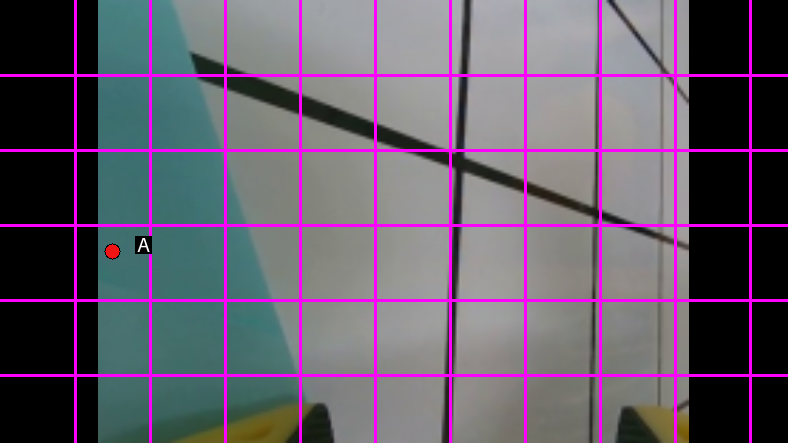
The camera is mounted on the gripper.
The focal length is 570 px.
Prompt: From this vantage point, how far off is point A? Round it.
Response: Approximately 0.08 metres

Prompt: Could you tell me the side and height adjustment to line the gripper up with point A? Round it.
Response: 0.05 metres to the left / 0.03 metres up

